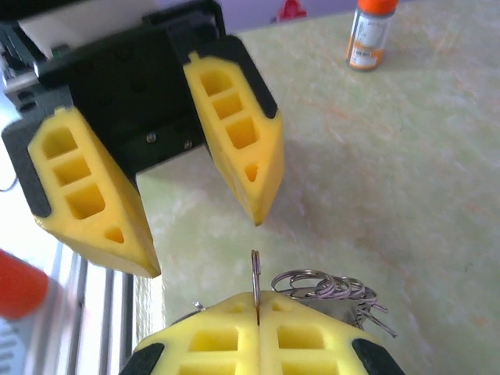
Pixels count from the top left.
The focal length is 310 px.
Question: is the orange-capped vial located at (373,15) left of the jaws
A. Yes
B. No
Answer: B

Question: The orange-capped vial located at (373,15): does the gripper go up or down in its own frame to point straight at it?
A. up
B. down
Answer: A

